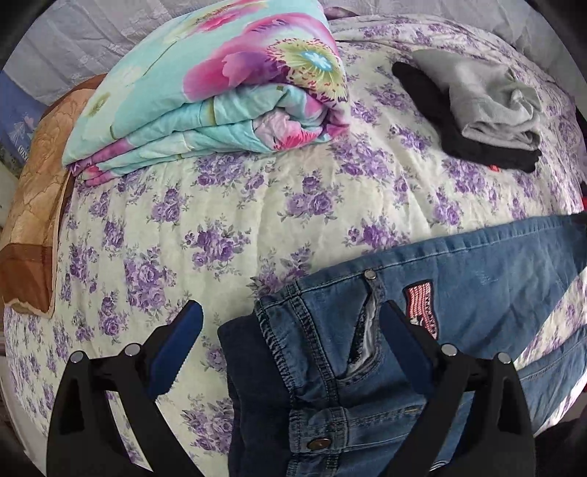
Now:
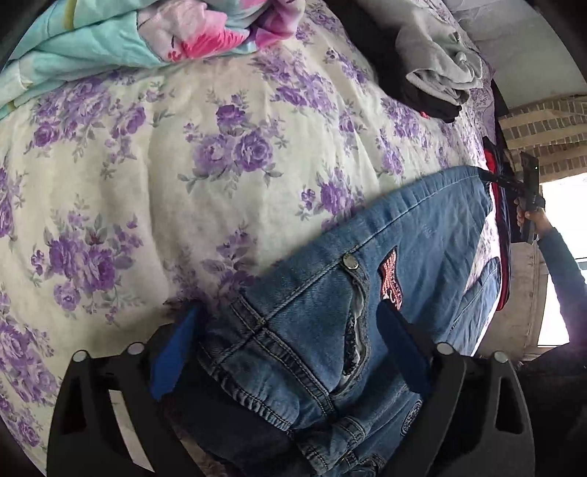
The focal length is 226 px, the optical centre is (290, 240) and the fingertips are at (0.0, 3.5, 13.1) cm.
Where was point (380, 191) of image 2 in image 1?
[430, 238]
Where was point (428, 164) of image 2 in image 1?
[495, 215]
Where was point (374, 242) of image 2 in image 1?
[398, 267]
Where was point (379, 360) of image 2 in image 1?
[395, 377]
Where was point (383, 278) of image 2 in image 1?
[408, 301]
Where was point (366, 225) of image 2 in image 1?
[394, 254]
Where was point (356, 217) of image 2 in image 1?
[388, 250]
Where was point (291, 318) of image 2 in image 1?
[317, 297]
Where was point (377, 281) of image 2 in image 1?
[401, 301]
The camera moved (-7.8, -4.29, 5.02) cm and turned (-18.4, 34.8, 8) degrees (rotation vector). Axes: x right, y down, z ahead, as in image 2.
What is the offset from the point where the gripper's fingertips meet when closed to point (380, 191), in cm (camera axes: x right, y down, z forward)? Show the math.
In image 1: (430, 238)
Lens distortion: too large to triangulate
Depth by eye ~ 18.1 cm
Right of the camera ~ 7.8 cm
Down from the camera ~ -4.2 cm
From the fingertips = (right, down, depth) - fingertips = (7.8, -4.2, 18.1) - (0.0, 3.5, 13.1) = (7.8, -7.7, 5.0) cm
Would closing now pinch that exact spot? no
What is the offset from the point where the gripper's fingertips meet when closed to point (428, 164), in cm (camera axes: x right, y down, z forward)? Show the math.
In image 1: (495, 215)
Lens distortion: too large to triangulate
Depth by eye ~ 24.1 cm
Right of the camera ~ 17.9 cm
Down from the camera ~ -9.9 cm
From the fingertips = (right, down, depth) - fingertips = (17.9, -9.9, 24.1) - (0.0, 3.5, 13.1) = (17.9, -13.4, 11.0) cm
Would closing now pinch that exact spot? no
